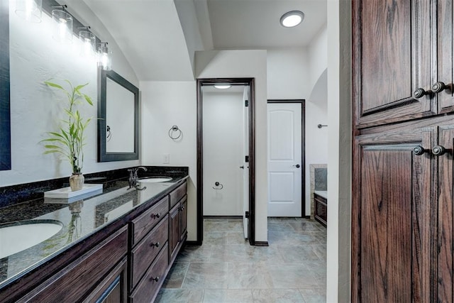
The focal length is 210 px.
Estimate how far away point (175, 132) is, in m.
2.60
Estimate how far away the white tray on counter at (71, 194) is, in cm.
123.5
